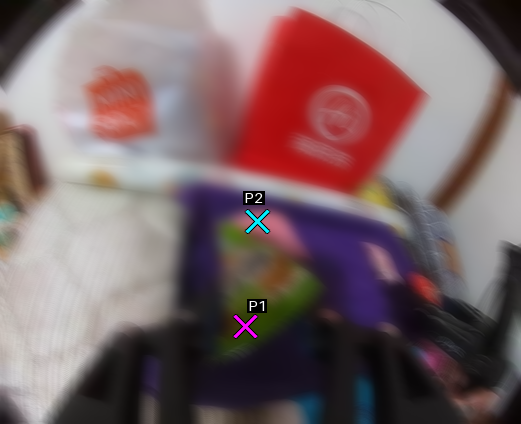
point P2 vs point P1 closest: Point P1
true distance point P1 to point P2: 100 millimetres
